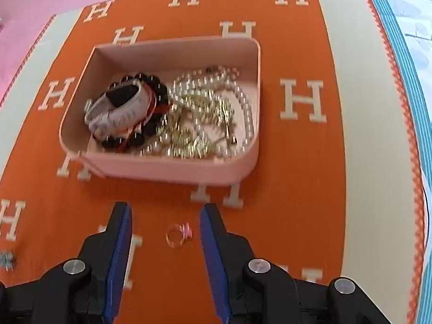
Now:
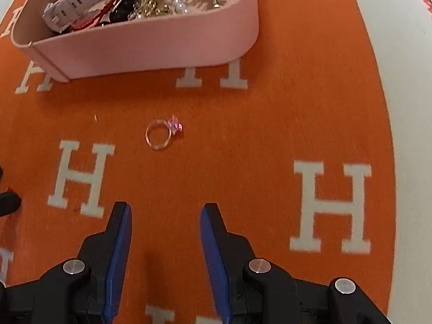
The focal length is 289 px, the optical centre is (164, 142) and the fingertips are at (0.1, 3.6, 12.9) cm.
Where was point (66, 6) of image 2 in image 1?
[108, 125]
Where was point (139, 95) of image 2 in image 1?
[162, 202]
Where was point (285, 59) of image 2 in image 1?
[275, 186]
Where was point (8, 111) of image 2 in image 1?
[50, 188]
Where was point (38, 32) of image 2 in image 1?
[79, 130]
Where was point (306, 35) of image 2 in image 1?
[295, 164]
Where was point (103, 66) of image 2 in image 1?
[135, 175]
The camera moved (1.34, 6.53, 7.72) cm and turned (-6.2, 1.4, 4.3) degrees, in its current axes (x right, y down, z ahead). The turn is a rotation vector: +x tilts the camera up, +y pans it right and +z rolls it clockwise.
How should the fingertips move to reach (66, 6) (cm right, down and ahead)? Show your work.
In image 1: (108, 125)
Lens distortion: too large to triangulate
Depth: about 21.0 cm
Right of the camera: about -8.2 cm
Down from the camera: about -11.3 cm
Offset = (right, down, depth) - fingertips = (-8.2, -11.3, 21.0) - (0.1, 3.6, 12.9) = (-8.3, -14.9, 8.1) cm
Would the fingertips close on that exact spot? no
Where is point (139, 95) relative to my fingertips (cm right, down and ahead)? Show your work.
In image 1: (162, 202)
Lens distortion: small
Corrected for the turn = (162, 202) rotated by (6.2, -1.4, -4.3) degrees = (158, 170)
Shift in y = 170 - 95 = 75 px
Pixels from centre = 170 - 142 = 28 px
Depth = (focal length * move down - pixels from centre * move ahead) / shift = (289 * 6.53 - 28 * 7.72) / 75 = (1887.17 - 216.16) / 75 = 1671.01 / 75 = 22.3 cm
Right of the camera = (x - centre x) * depth / focal length = (139 - 164) * 22.3 / 289 = -1.9 cm
Down from the camera = (y - centre y) * depth / focal length = (95 - 142) * 22.3 / 289 = -3.6 cm
Offset = (right, down, depth) - fingertips = (-1.9, -3.6, 22.3) - (0.1, 3.6, 12.9) = (-2.0, -7.2, 9.4) cm
Would the fingertips close on that exact spot? no
